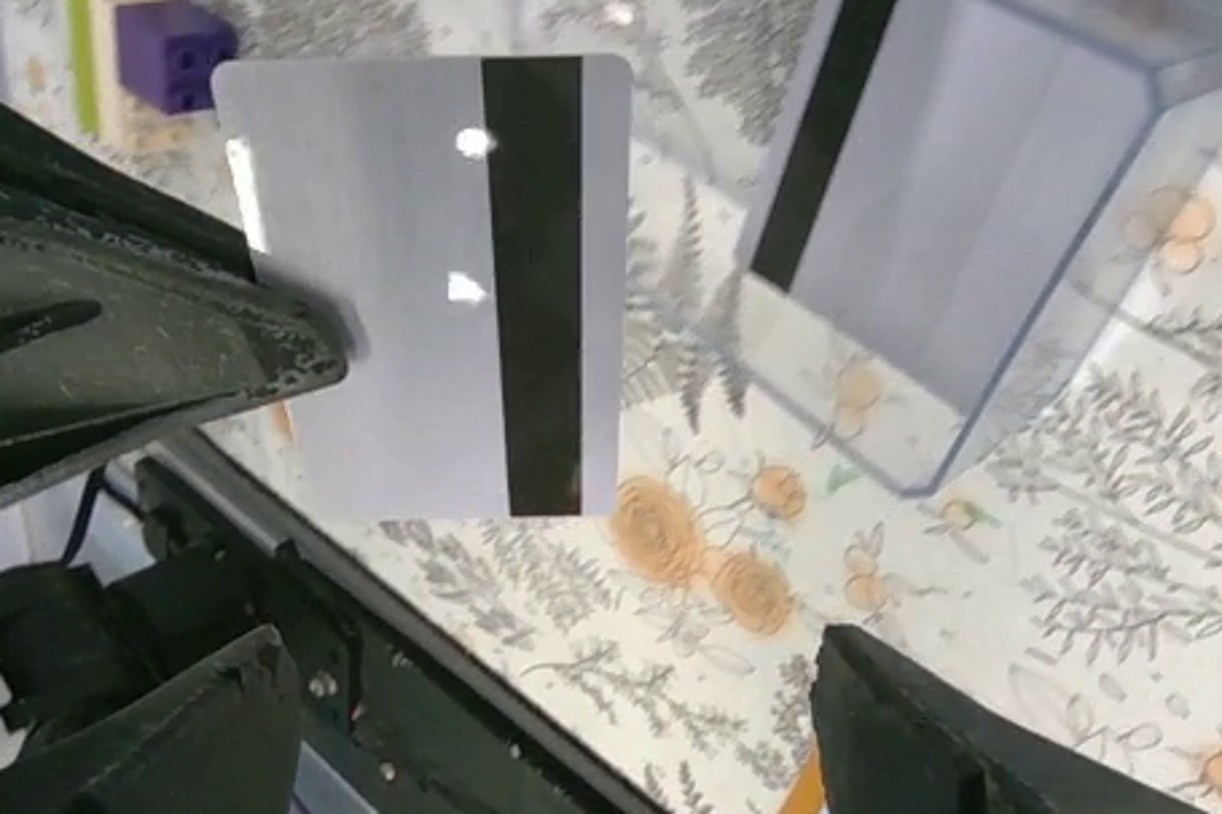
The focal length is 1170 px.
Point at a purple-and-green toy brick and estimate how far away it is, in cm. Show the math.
Location: (175, 36)
Endpoints: (177, 1), (177, 114)
Size in the image = 114 - 1 = 113 px
Physical size ≈ 4.6 cm
Distance = focal length × physical size / size in the image = 1170 × 4.6 / 113 = 47.6 cm
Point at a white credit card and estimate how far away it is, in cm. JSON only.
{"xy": [436, 165], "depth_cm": 15.7}
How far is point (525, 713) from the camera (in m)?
0.49
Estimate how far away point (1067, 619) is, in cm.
29.6
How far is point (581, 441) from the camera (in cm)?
18.7
